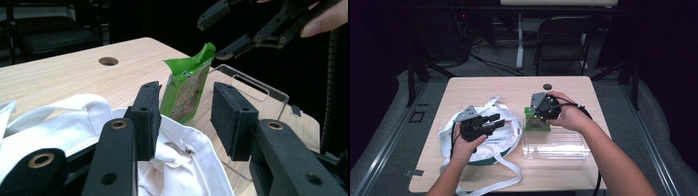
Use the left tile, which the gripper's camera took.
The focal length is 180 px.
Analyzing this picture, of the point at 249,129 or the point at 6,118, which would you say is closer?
the point at 249,129

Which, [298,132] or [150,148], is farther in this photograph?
[298,132]

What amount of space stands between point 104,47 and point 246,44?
0.459 metres

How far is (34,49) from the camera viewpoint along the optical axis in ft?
2.790

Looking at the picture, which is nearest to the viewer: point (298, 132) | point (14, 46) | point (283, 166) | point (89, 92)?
point (283, 166)

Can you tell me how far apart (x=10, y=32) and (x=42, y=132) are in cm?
92.3

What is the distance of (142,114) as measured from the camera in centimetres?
7.7

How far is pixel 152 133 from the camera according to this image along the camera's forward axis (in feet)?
0.271

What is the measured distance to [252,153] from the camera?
82 mm

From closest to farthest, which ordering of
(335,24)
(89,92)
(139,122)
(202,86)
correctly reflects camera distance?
(139,122)
(335,24)
(202,86)
(89,92)

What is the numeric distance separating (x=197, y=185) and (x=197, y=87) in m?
0.156

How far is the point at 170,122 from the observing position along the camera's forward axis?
19.8 cm

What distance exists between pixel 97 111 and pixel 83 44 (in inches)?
38.71

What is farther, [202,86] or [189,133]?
[202,86]

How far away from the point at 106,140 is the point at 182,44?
1.324 meters

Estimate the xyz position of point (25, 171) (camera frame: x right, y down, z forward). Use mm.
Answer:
(-42, 21, 51)

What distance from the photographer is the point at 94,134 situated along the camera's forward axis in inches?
7.86

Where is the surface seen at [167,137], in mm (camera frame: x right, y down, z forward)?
(-9, 47, 218)

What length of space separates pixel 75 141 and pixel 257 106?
0.400 meters

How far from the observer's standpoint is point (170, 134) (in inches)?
8.33

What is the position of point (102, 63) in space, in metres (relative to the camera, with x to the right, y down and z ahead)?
(-0.184, -0.088, 0.466)

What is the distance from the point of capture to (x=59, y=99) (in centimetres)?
33.2

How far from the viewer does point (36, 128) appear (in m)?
0.183
